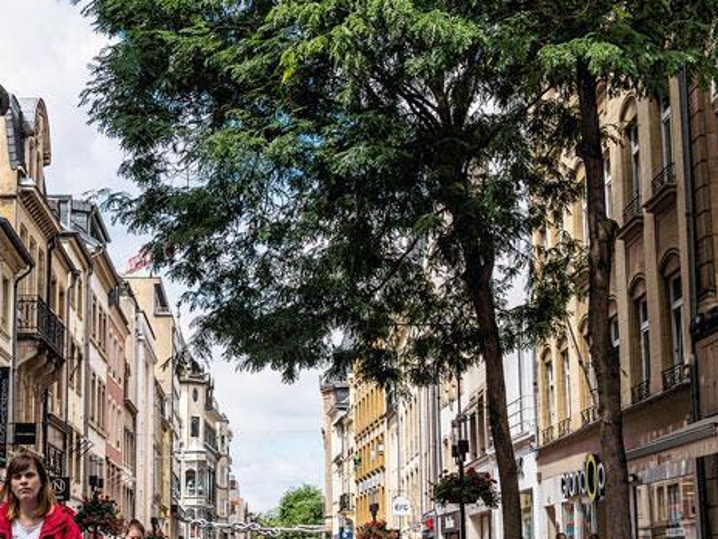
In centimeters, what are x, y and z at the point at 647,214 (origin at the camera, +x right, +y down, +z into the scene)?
(538, -102, 2735)

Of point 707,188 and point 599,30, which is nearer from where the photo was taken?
point 599,30

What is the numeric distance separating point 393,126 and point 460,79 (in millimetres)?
2234

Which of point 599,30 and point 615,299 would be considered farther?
point 615,299

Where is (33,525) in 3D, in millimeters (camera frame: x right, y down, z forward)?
(-1664, 1309, 7251)

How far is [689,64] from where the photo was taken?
13.7m

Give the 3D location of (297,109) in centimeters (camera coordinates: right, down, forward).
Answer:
(-75, -196, 1773)

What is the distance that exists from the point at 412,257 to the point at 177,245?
11.8 feet

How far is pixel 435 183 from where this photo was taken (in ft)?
56.7

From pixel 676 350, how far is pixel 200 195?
37.1 ft

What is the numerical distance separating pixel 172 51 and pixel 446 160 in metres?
3.84

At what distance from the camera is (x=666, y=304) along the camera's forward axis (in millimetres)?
26484

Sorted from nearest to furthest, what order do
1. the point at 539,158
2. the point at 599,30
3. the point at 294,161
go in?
1. the point at 599,30
2. the point at 294,161
3. the point at 539,158

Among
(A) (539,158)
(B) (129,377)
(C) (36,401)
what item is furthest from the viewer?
(B) (129,377)

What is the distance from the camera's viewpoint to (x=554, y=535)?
36.5m

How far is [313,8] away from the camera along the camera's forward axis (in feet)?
46.9

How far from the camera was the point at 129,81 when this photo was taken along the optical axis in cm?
1897

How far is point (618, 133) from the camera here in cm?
2967

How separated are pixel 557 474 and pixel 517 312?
1445cm

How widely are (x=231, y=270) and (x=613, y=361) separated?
646 cm

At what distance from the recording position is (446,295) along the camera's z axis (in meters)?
22.1

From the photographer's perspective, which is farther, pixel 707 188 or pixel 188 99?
pixel 707 188

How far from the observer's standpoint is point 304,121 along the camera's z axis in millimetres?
17265
